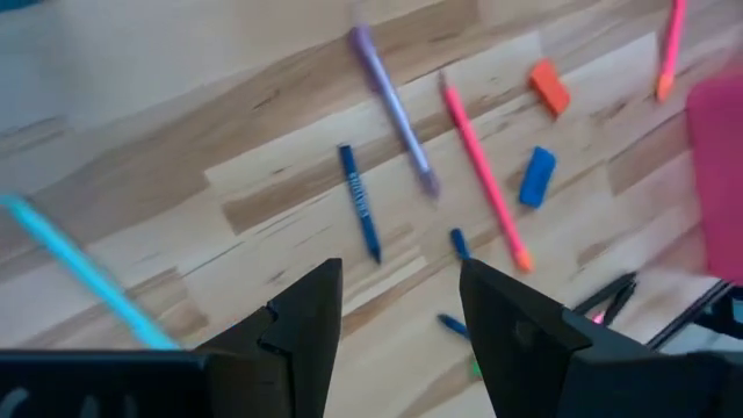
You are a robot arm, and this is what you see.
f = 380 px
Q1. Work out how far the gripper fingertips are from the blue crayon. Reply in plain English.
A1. roughly 16.1 cm

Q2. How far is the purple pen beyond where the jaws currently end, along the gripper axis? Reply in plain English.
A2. That'd be 17.8 cm.

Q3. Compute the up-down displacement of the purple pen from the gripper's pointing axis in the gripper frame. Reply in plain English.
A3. 3.6 cm up in the wrist view.

